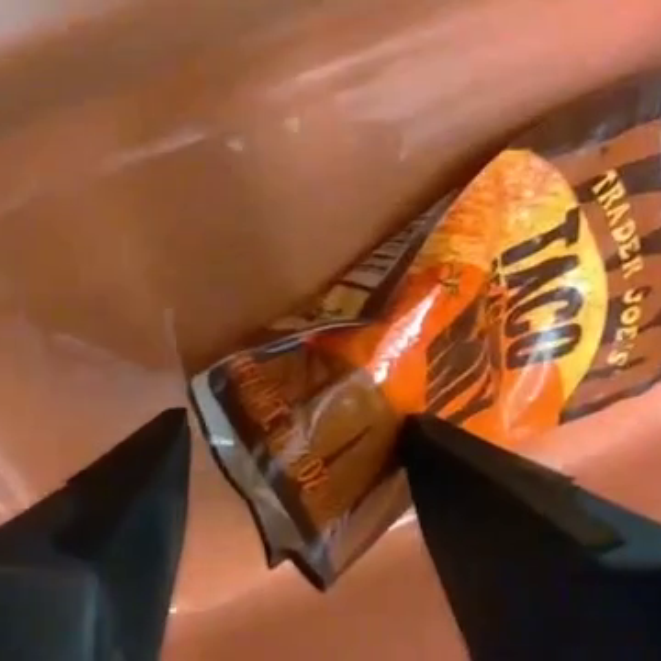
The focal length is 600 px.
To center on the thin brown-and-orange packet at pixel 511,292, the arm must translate right.
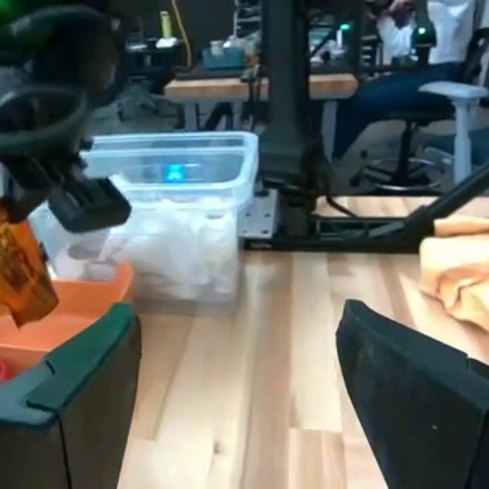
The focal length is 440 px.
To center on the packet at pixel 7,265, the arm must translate left.
